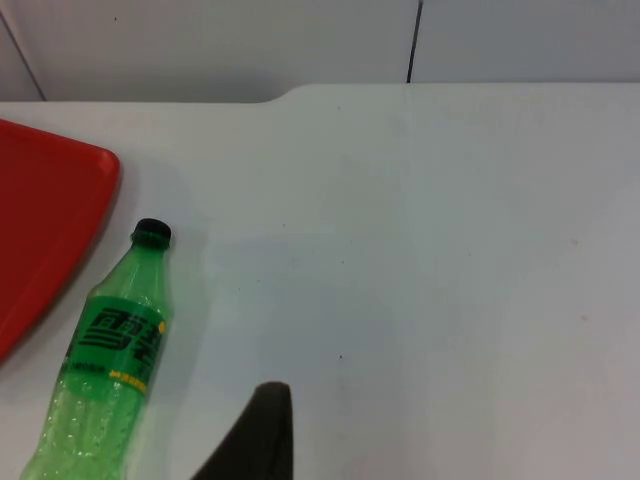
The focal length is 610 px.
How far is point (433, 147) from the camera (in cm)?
60.4
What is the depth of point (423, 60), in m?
0.62
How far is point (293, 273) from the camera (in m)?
0.53
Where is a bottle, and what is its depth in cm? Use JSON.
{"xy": [110, 359], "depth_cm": 42.4}
